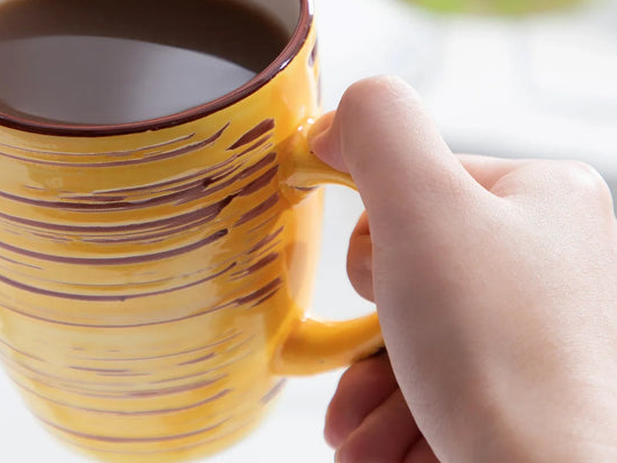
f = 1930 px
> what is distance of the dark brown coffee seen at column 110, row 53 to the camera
45.5 cm.
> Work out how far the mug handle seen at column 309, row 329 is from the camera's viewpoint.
45.0 cm.
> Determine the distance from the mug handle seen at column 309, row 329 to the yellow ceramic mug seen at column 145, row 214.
6.6 cm.
